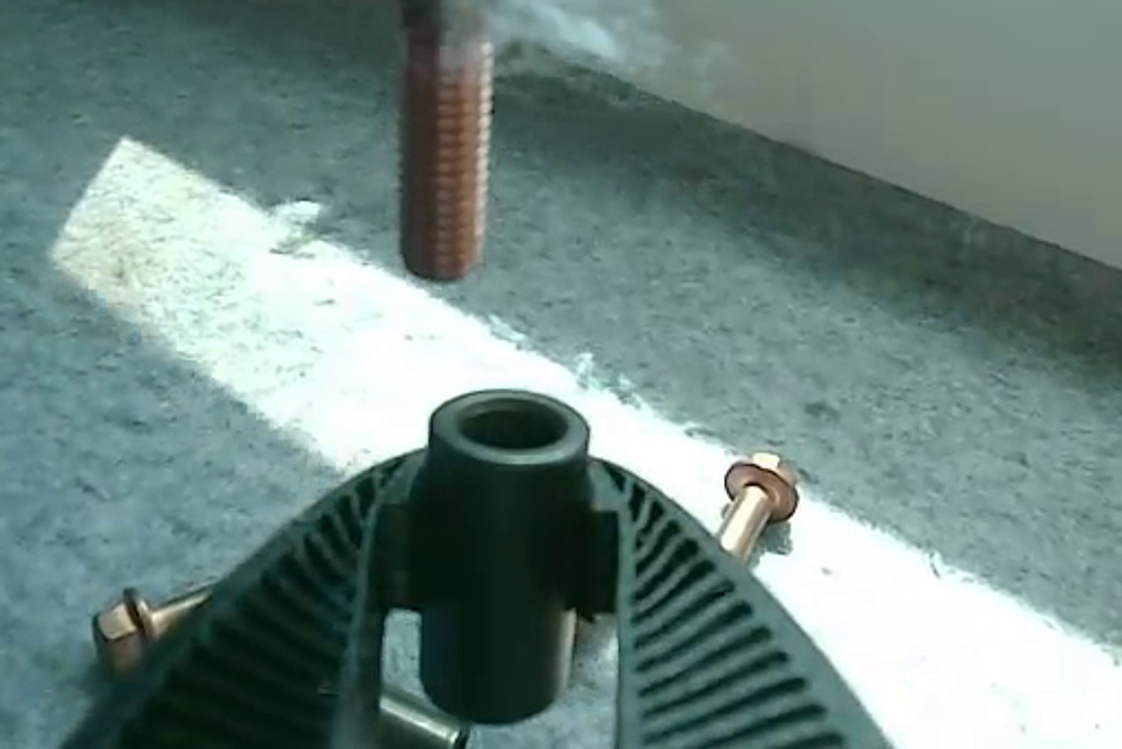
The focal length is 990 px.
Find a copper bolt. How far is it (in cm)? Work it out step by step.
Location: (763, 487)
Opposite edges: (727, 475), (773, 523)
Size in the image = sqrt((773 - 727)^2 + (523 - 475)^2) = 66 px
Actual size: about 1.7 cm
Distance from the camera = focal length * actual size / size in the image = 990 * 1.7 / 66 = 25.5 cm
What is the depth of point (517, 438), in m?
0.121
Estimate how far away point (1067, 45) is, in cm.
38.4
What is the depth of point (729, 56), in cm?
46.5
